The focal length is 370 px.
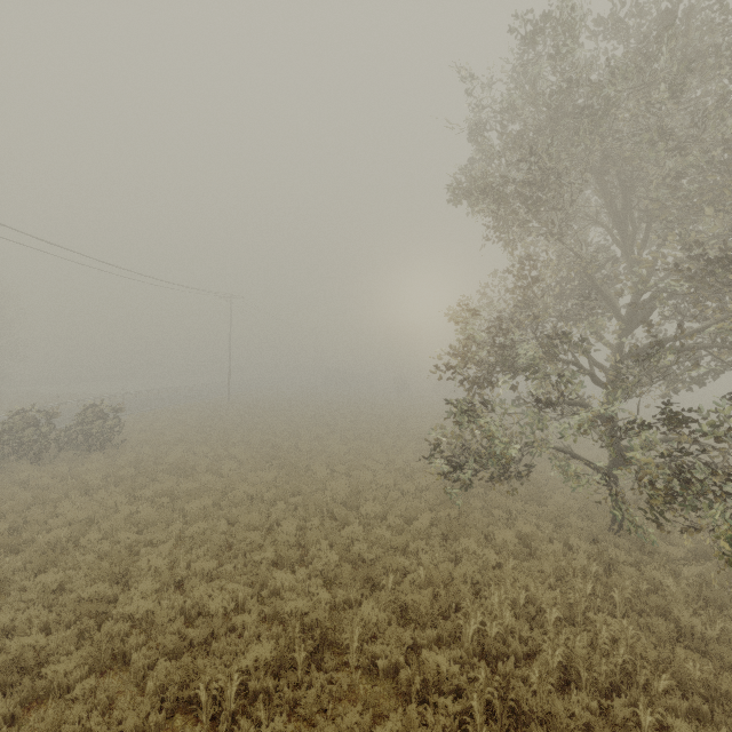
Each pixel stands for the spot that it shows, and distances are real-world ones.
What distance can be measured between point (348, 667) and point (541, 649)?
3556 millimetres

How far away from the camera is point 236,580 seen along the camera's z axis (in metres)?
8.80

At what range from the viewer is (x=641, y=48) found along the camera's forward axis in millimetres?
8422

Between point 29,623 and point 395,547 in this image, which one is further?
point 395,547

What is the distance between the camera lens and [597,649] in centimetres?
608

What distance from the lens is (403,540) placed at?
10.1 m

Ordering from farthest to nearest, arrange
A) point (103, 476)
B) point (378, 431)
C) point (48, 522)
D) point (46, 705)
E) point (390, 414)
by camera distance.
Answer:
point (390, 414)
point (378, 431)
point (103, 476)
point (48, 522)
point (46, 705)

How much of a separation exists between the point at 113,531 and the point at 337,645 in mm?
7391

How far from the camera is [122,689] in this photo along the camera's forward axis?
606cm

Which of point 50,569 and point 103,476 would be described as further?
point 103,476

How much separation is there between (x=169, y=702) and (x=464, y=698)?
4537 mm

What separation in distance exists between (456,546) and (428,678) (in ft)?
14.5

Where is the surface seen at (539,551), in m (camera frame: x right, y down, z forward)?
(4.79, 5.13, 10.11)

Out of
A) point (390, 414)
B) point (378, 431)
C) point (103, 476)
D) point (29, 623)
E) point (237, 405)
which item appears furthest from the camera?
point (237, 405)

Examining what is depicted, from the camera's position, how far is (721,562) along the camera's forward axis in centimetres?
944

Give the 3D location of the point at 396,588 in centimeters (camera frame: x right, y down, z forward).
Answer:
(67, 491, 808)

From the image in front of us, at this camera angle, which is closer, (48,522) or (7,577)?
(7,577)

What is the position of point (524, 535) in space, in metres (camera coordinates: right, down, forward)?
(4.67, 5.00, 10.78)
